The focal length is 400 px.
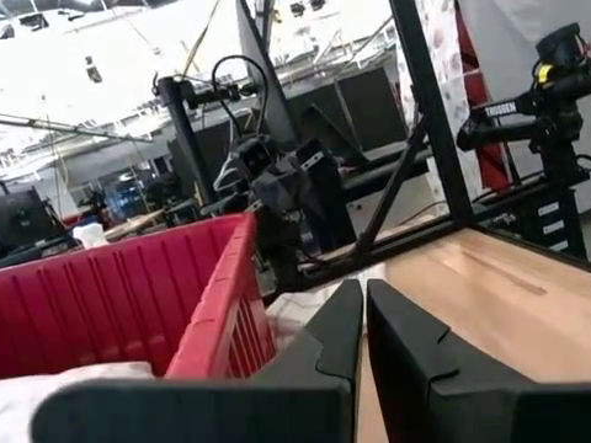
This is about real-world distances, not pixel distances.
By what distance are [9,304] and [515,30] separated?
2.62 meters

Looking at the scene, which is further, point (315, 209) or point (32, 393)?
point (315, 209)

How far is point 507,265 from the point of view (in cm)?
54.8

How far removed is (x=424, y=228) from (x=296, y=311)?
1.166 feet

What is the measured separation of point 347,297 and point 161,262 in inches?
20.74

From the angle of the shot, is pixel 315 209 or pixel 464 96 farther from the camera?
pixel 464 96

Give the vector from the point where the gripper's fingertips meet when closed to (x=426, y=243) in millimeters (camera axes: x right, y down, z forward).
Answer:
(236, 22, 647)

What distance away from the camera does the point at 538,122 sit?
0.76m

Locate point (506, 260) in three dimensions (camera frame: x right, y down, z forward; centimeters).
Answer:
(31.3, 5.8, 56.6)

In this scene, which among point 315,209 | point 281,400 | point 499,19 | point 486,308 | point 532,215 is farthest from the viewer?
point 499,19

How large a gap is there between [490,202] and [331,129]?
66.9 centimetres

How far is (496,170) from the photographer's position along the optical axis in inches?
97.88

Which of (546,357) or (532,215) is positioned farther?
(532,215)

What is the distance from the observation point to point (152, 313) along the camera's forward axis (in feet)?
1.93

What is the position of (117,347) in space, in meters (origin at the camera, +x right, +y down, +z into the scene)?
(-0.258, 0.184, 0.597)

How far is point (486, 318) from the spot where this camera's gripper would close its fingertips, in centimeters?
40.6

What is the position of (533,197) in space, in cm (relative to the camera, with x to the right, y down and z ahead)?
(47.8, -4.8, 76.1)

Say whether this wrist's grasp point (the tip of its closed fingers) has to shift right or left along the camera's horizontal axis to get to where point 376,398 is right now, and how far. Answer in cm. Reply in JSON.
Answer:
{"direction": "right", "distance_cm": 6.1}

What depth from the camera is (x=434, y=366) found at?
59mm

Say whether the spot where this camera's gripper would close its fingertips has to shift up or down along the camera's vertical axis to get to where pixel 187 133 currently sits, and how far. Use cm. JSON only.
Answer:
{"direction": "up", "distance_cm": 28.7}

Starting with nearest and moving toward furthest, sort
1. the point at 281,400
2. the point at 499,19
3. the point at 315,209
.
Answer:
the point at 281,400, the point at 315,209, the point at 499,19

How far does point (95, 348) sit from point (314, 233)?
0.84 meters

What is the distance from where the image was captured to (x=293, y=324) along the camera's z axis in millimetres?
557

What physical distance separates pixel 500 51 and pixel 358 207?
1599 mm

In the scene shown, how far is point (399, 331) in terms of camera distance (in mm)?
72

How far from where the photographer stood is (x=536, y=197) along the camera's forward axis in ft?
2.50

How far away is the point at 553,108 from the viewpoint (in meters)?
0.74
